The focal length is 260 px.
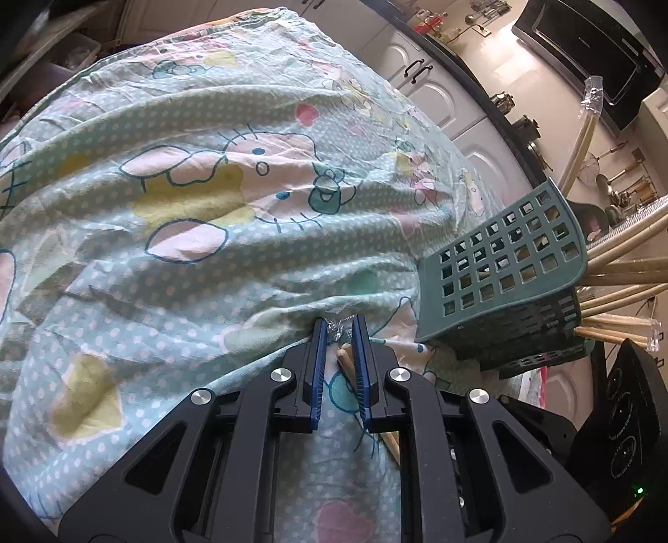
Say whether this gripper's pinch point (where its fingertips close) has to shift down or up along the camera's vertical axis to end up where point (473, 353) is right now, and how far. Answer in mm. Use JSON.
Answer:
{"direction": "down", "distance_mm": 36}

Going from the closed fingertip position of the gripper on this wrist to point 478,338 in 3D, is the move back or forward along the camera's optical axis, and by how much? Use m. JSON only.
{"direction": "forward", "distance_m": 0.024}

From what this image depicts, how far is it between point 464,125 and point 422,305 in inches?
33.73

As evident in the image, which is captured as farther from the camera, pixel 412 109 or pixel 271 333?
pixel 412 109

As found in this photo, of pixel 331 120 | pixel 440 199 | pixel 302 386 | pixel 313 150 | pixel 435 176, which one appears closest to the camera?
pixel 302 386

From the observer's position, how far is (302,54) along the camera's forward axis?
0.778 feet

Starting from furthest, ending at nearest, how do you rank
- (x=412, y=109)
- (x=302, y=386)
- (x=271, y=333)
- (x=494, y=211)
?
(x=494, y=211) → (x=412, y=109) → (x=271, y=333) → (x=302, y=386)

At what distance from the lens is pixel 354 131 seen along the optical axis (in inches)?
8.42

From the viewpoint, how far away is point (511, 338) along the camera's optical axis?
5.78 inches

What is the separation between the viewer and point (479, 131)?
0.683 m

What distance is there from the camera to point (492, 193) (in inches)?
21.17

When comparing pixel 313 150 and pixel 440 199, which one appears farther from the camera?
pixel 440 199

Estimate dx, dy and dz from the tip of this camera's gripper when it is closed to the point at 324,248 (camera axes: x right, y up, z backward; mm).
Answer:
(-4, 44, -4)

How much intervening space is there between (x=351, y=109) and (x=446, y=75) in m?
0.878

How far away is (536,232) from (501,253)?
0.089ft

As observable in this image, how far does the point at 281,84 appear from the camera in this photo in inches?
6.90

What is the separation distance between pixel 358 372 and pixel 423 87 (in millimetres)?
1126

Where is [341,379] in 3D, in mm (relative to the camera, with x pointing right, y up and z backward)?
(4, -52, -111)

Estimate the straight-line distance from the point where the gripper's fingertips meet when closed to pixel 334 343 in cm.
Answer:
1.4

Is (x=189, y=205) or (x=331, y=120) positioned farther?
(x=331, y=120)

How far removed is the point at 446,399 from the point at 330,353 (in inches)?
2.29

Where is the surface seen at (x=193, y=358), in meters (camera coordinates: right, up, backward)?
(-0.050, -0.033, -0.078)

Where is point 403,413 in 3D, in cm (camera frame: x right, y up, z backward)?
(2.0, -4.2, -6.4)

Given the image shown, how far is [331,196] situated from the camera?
15.3 centimetres

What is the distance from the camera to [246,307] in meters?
0.100

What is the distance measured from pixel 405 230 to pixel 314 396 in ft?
0.474

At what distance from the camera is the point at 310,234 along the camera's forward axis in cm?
12.9
